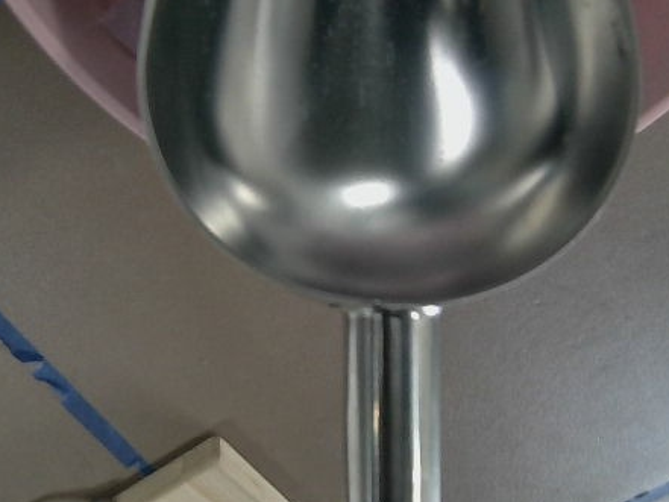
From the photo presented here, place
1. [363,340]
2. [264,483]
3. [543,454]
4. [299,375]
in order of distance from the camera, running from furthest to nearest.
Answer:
[543,454] → [264,483] → [299,375] → [363,340]

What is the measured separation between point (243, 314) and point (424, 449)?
0.652ft

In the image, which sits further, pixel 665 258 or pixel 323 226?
pixel 665 258

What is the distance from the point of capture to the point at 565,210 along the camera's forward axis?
0.13m

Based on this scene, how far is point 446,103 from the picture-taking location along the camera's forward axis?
0.414 ft

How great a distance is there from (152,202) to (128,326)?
59 mm

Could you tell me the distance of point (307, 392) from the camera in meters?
0.33

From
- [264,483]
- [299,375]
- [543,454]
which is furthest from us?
[543,454]

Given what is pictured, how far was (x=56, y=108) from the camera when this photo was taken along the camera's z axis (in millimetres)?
248

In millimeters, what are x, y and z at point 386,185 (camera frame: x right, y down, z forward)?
(9, -12, 126)

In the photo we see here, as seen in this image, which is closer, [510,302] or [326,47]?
[326,47]

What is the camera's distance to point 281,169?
0.13m

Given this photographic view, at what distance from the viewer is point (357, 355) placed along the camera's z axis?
0.12 meters

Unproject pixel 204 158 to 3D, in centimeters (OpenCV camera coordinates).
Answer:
(-2.4, -1.7, 13.2)

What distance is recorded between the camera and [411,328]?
0.11 metres

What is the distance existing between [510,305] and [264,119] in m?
0.22

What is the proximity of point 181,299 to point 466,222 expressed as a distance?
19.0cm

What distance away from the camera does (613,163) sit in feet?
0.45

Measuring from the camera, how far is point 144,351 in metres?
0.30

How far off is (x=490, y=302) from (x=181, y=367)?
0.470 ft

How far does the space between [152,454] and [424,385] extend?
0.833 feet

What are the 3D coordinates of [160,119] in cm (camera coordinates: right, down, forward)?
(-3.3, -2.5, 13.4)

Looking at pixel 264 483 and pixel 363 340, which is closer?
pixel 363 340
